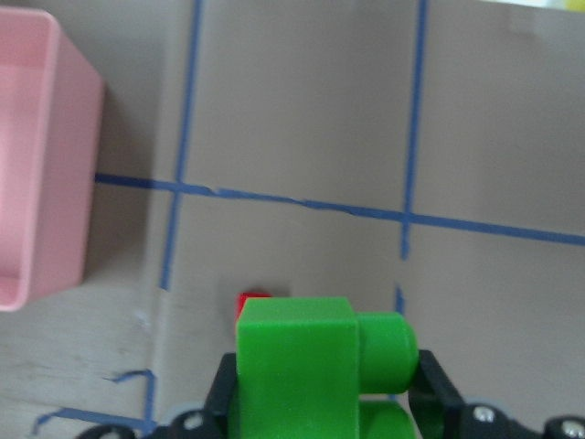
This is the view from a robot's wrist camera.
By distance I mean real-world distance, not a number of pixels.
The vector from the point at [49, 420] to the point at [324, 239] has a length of 33.3 cm.
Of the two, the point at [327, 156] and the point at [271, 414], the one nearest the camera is the point at [271, 414].
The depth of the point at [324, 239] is 43.5 cm.
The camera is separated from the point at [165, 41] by 45.2 cm.
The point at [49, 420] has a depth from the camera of 42.8 cm.
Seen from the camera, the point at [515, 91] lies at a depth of 44.2 cm.
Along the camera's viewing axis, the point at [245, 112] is 44.5 cm out.
